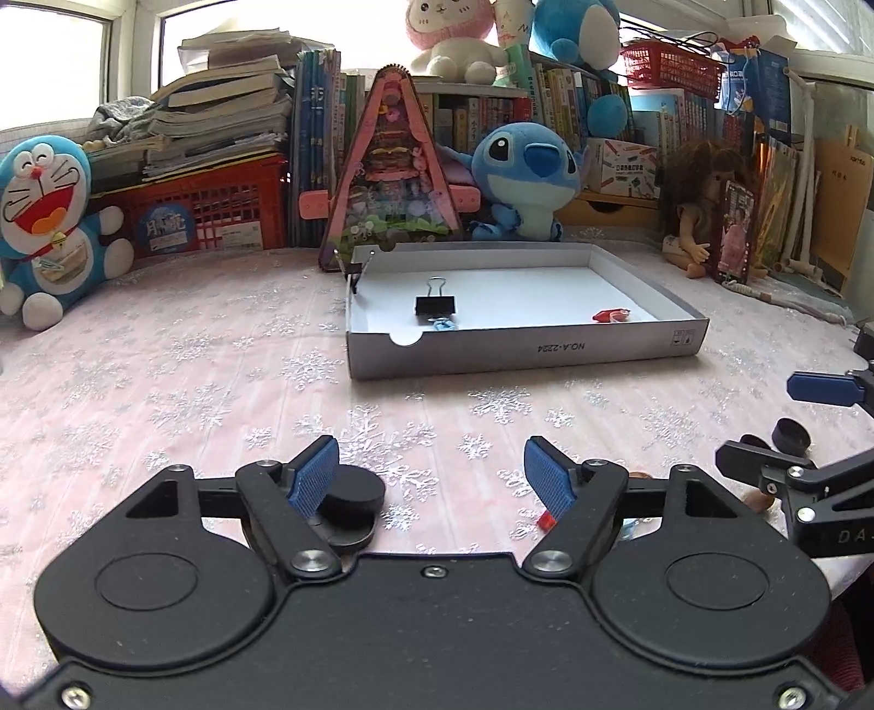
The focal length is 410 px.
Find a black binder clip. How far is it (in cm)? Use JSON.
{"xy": [432, 306], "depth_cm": 34.5}
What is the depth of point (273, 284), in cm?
42.7
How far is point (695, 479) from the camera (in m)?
0.081
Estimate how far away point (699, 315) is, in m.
0.311
